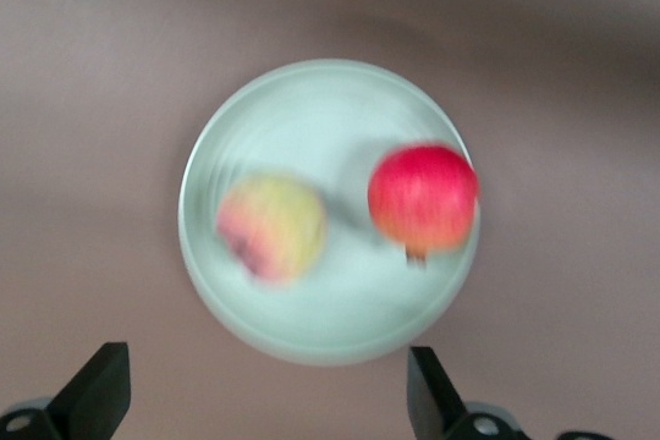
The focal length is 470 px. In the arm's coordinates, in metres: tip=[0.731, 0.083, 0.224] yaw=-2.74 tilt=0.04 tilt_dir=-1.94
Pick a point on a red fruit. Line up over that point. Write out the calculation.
Red fruit: pixel (421, 185)
Spot straight below the gripper: (278, 246)
Gap right in the picture ≈ 0.097 m
Gap up in the picture ≈ 0.045 m
Picture right, in the arm's axes = (cos(yaw), sin(yaw)) = (cos(-2.74), sin(-2.74)) = (-0.920, -0.391)
Picture up, in the arm's axes = (-sin(yaw), cos(yaw)) = (0.391, -0.920)
Move = gap right × picture right + gap up × picture up = 0.097 × (-0.920, -0.391) + 0.045 × (0.391, -0.920) = (-0.072, -0.079) m
Target = tip + move = (0.731, 0.083) + (-0.072, -0.079) = (0.659, 0.004) m
Length of the move = √((-0.072)² + (-0.079)²) = 0.107 m
Lined up before the move (within 0.02 m)? 0.107 ≥ 0.02, so no
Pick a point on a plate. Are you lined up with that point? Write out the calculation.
Plate: pixel (318, 120)
Spot straight below the gripper: (278, 246)
Gap right in the picture ≈ 0.031 m
Gap up in the picture ≈ 0.092 m
Picture right, in the arm's axes = (cos(yaw), sin(yaw)) = (cos(-2.74), sin(-2.74)) = (-0.920, -0.391)
Picture up, in the arm's axes = (-sin(yaw), cos(yaw)) = (0.391, -0.920)
Move = gap right × picture right + gap up × picture up = 0.031 × (-0.920, -0.391) + 0.092 × (0.391, -0.920) = (0.007, -0.097) m
Target = tip + move = (0.731, 0.083) + (0.007, -0.097) = (0.738, -0.014) m
Length of the move = √(0.007² + (-0.097)²) = 0.097 m
Lined up (within 0.02 m)? 0.097 ≥ 0.02, so no
